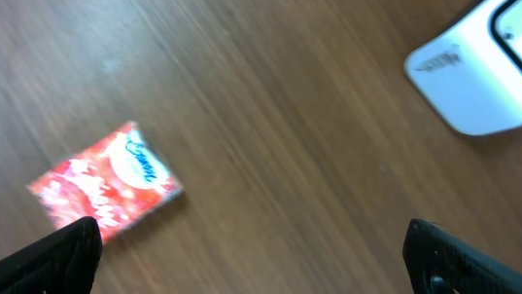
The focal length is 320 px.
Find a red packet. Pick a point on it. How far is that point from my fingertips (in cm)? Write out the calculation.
Where the fingertips would meet: at (251, 233), depth ≈ 9.5 cm
Red packet: at (110, 185), depth ≈ 17.8 cm
Forward = object depth - fingertip depth = 17.8 - 9.5 = 8.3 cm
Right of the fingertips ≈ -8.1 cm
Down from the fingertips ≈ 0.4 cm
Total distance = √(forward² + right² + down²) = √(8.3² + (-8.1)² + 0.4²) = 11.6 cm
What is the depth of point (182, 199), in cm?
21.8
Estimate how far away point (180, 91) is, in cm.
23.1
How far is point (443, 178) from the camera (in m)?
0.265
